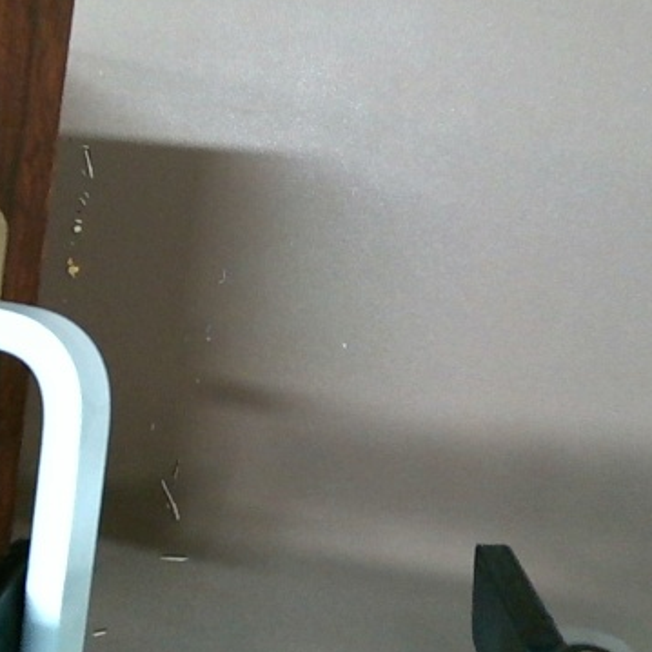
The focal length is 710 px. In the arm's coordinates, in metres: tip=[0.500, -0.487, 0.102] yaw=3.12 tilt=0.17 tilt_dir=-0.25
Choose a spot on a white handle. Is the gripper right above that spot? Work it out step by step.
White handle: pixel (66, 365)
Where the gripper would land: (334, 437)
Offset right in the picture ≈ -0.026 m
Offset up in the picture ≈ 0.051 m
Picture right, in the arm's axes = (cos(yaw), sin(yaw)) = (cos(3.12), sin(3.12)) = (-1.000, 0.022)
Picture up, in the arm's axes = (-sin(yaw), cos(yaw)) = (-0.022, -1.000)
Move = offset right * picture right + offset up * picture up = -0.026 * (-1.000, 0.022) + 0.051 * (-0.022, -1.000) = (0.025, -0.052) m
New position = tip + move = (0.500, -0.487) + (0.025, -0.052) = (0.525, -0.539) m
Distance to move = sqrt(0.025^2 + (-0.052)^2) = 0.058 m
Lined up (within 0.02 m)? 0.058 >= 0.02, so no
